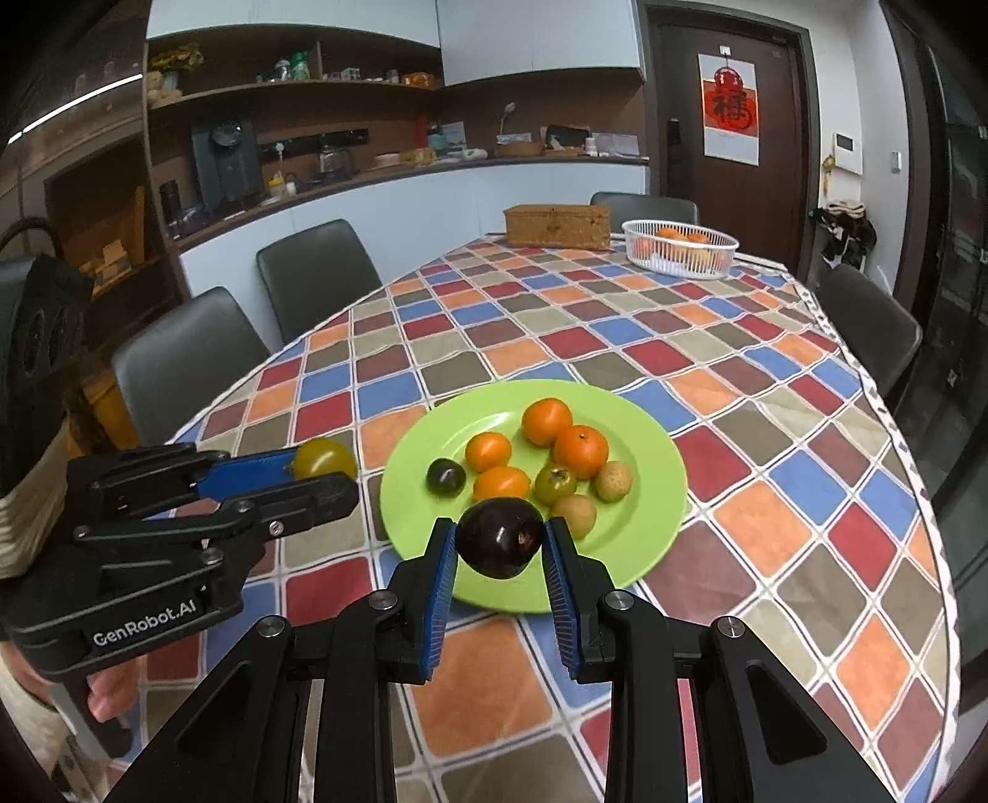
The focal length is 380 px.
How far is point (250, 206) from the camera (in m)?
1.025
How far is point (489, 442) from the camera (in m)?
0.279
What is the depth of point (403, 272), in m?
1.438
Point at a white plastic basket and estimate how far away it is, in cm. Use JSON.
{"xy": [653, 252], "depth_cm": 67.1}
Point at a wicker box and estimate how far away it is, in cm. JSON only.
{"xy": [533, 224], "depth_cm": 83.1}
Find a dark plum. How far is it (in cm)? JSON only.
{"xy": [499, 533], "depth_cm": 11.2}
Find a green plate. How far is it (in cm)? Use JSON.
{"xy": [633, 533], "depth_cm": 22.3}
